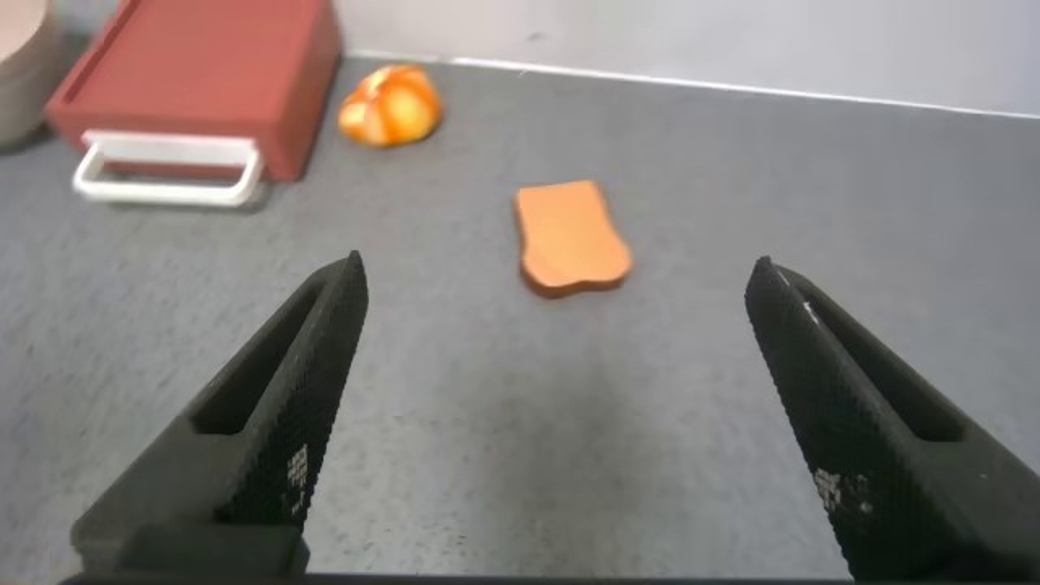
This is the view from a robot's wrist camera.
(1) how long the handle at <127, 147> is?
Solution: 16 cm.
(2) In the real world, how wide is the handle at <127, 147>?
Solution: 6 cm.
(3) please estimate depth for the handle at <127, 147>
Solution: 47 cm.
